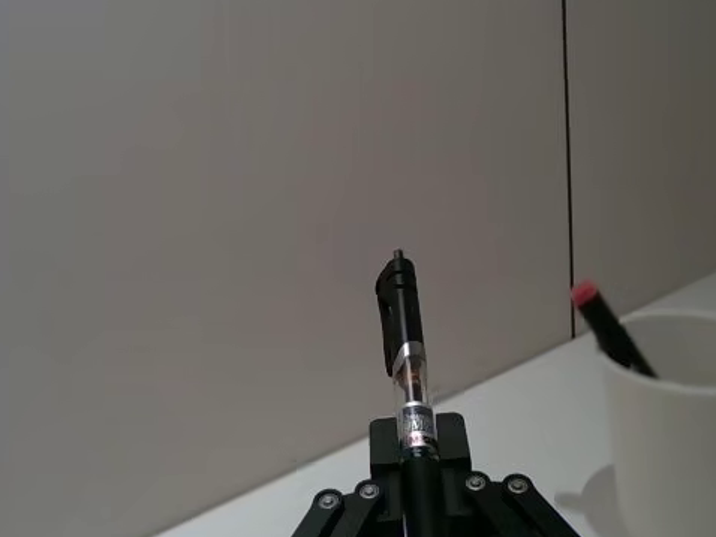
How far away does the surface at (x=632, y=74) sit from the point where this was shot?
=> 51.4 centimeters.
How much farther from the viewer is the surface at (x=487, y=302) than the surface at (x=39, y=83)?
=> 19.1 centimeters.
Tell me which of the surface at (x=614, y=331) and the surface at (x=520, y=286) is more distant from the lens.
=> The surface at (x=520, y=286).
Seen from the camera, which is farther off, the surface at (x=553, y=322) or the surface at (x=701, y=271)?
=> The surface at (x=701, y=271).
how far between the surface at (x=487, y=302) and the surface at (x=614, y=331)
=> 20.6 centimeters.
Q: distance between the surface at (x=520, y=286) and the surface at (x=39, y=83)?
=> 37.7 centimeters.
